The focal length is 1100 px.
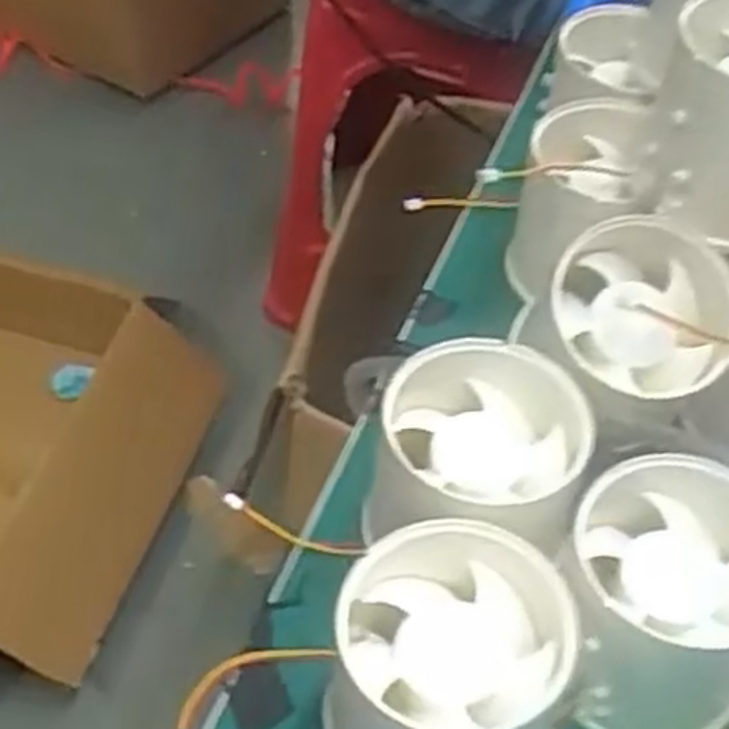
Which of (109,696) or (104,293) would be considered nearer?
(109,696)

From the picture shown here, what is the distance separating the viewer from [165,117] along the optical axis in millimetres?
1612

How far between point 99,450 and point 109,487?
5.4 centimetres

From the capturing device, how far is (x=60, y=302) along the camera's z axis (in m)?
1.24

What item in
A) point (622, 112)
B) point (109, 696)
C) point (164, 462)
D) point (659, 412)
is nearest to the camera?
point (659, 412)

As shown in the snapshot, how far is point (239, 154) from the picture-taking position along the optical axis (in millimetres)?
1598

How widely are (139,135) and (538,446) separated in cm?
147.1

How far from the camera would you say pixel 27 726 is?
0.98 metres

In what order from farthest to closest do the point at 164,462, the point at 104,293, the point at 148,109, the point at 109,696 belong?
the point at 148,109 > the point at 164,462 > the point at 104,293 > the point at 109,696

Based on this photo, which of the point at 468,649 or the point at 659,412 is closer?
the point at 468,649

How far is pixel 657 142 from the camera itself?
0.30m

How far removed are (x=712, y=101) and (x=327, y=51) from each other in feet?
2.94

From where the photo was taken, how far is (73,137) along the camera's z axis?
1689 millimetres

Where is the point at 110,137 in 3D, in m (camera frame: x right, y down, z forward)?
(-0.374, -0.334, 1.663)

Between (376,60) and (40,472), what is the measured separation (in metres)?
0.67

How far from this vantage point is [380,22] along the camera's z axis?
103.9 centimetres

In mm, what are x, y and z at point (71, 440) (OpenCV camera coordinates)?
(-358, 94, 1363)

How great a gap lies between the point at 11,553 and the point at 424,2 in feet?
2.92

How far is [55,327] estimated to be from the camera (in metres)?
1.27

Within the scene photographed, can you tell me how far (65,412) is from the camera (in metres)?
1.35

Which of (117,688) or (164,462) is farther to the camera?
(164,462)

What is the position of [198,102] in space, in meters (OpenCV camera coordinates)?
(-0.233, -0.367, 1.584)

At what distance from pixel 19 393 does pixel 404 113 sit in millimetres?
641
